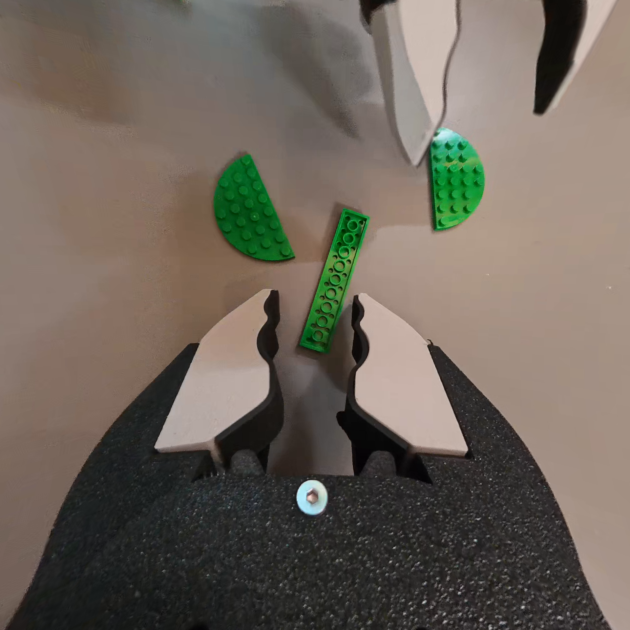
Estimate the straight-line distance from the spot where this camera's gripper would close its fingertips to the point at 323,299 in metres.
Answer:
0.005

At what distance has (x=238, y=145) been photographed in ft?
0.499

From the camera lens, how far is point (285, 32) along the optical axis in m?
0.161

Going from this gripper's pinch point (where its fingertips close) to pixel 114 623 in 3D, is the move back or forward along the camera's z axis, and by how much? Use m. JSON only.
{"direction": "back", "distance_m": 0.107}

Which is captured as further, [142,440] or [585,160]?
[585,160]

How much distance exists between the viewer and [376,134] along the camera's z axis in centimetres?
15.9

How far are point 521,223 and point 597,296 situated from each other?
2.49 inches

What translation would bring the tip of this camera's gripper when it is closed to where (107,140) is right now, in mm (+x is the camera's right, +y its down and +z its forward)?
(-115, -87, 3)

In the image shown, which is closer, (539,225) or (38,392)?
(38,392)

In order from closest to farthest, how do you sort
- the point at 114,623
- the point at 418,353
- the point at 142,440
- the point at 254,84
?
the point at 114,623, the point at 142,440, the point at 418,353, the point at 254,84

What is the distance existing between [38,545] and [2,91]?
0.237 m

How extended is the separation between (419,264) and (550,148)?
4.55 inches

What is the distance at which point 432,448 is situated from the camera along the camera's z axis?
62 mm

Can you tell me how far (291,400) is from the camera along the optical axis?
0.466ft

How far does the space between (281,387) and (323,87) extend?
0.178 m

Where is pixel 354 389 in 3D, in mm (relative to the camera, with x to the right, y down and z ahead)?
(11, 21, 76)

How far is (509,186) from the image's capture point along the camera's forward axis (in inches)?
6.39

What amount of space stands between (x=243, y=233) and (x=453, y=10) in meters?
0.117

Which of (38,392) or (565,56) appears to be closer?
(565,56)

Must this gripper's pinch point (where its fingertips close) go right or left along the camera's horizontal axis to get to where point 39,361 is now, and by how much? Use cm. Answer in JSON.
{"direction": "left", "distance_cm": 14.0}

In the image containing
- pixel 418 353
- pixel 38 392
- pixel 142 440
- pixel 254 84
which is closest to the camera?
pixel 142 440

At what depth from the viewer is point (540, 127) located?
16.7 cm

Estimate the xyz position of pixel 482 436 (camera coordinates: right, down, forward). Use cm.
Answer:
(4.1, 2.9, 6.4)

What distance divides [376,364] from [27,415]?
17.2 centimetres

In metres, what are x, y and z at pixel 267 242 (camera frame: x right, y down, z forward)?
(-0.026, -0.040, 0.145)

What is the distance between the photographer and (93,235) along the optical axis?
14.2 cm

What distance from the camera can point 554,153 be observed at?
6.55 inches
